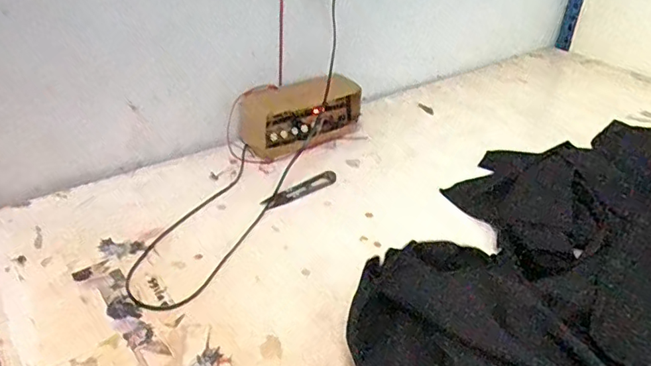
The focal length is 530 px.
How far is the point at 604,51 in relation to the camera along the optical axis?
3.713 ft

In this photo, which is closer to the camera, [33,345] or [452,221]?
[33,345]

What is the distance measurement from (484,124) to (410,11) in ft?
0.798

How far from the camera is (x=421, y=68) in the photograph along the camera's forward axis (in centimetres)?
99.6

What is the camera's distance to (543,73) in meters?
1.079

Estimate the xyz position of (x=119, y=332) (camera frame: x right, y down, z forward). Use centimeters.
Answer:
(-19.7, 14.3, 50.2)

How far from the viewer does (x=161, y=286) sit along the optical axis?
554 millimetres

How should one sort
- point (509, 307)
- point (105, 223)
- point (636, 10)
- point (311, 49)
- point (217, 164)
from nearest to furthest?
point (509, 307)
point (105, 223)
point (217, 164)
point (311, 49)
point (636, 10)

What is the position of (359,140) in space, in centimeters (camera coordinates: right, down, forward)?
(5.2, -6.6, 80.9)

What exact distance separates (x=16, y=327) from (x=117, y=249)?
12.8 cm

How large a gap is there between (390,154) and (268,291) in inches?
12.32

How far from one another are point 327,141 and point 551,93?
48.1 centimetres

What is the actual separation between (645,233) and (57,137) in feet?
2.377

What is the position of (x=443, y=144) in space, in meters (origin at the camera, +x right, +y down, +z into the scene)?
(0.181, -0.060, 0.809)

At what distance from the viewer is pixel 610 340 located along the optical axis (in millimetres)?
477

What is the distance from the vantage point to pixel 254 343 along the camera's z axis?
0.499 m

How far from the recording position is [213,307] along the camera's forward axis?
53.3 cm

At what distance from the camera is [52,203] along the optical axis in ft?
2.104

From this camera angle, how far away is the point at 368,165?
0.757 metres

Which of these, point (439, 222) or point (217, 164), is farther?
point (217, 164)

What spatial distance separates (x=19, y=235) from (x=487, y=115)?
0.722 meters

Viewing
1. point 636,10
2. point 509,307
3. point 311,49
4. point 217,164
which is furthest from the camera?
point 636,10

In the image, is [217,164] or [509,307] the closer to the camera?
[509,307]
